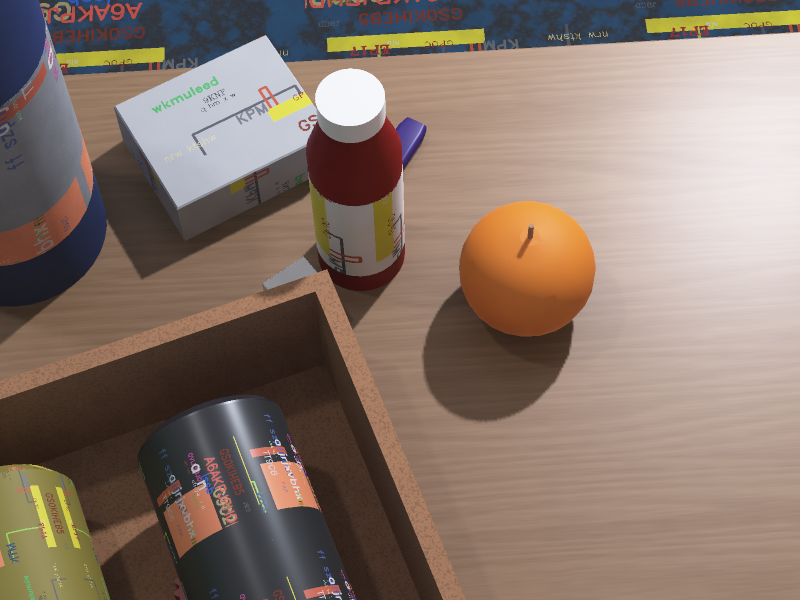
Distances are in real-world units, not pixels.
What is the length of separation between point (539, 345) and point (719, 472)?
0.105 m

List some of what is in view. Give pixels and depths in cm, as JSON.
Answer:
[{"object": "bottle", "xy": [356, 182], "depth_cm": 75.8}]

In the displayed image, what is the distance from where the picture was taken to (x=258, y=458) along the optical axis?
713 millimetres

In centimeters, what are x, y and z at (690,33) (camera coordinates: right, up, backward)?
(30.2, 27.7, -178.1)

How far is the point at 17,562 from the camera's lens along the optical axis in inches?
27.53

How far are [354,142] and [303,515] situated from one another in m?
0.161

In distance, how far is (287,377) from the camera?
2.681 feet

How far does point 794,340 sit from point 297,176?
0.258m

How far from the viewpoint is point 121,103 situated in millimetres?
860

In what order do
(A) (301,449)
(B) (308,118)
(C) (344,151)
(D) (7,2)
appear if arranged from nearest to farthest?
(D) (7,2) → (C) (344,151) → (A) (301,449) → (B) (308,118)

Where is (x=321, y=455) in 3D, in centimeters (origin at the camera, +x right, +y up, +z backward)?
(-3.7, -7.2, -79.8)

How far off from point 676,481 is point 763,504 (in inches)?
1.60

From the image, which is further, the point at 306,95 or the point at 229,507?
the point at 306,95

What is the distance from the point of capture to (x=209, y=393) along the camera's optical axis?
80.2cm

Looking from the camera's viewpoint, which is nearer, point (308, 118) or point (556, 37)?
point (308, 118)

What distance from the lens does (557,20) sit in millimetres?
1792

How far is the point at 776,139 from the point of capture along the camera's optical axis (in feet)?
2.890

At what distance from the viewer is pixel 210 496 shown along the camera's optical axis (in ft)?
2.309
